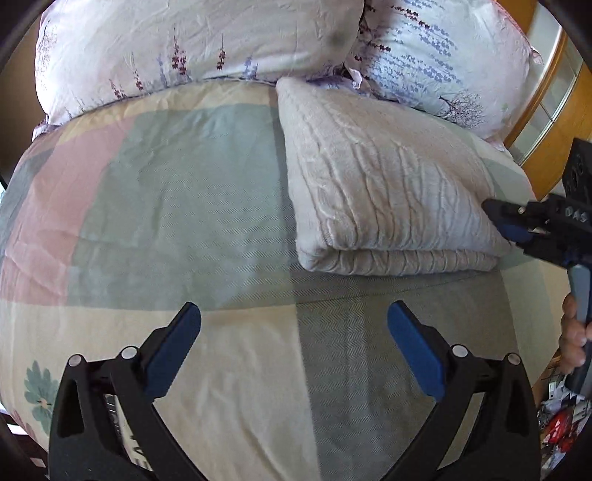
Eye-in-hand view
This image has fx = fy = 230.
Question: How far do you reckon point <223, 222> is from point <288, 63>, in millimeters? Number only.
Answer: 246

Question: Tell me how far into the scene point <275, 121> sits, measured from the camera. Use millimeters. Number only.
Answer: 214

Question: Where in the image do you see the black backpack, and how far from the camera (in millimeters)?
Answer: Not in this picture

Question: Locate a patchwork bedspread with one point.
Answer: <178, 192>

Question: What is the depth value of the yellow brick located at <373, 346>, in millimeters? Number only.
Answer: Yellow brick not visible

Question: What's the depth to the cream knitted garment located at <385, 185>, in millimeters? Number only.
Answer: 105

